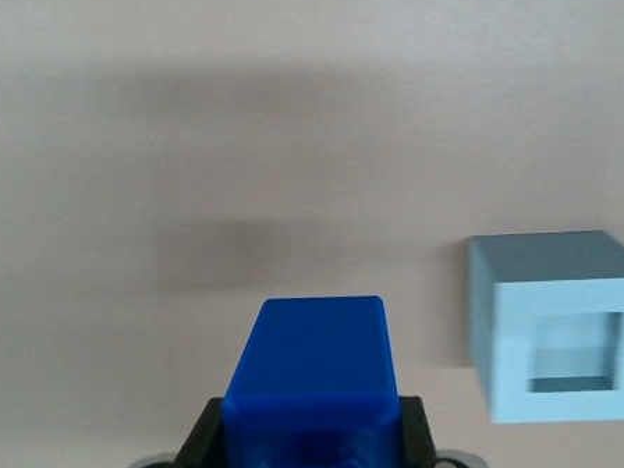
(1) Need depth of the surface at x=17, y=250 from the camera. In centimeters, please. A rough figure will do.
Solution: Around 39 cm.
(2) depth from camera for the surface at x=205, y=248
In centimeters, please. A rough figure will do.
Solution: The camera is 38 cm from the surface at x=205, y=248.
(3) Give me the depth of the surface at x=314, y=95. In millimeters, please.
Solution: Its depth is about 340 mm.
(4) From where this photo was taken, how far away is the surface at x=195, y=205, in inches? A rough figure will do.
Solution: 15 in or so.
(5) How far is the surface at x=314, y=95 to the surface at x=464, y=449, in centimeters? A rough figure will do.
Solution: Estimated: 29 cm.
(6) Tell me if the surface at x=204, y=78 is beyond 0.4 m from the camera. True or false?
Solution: false
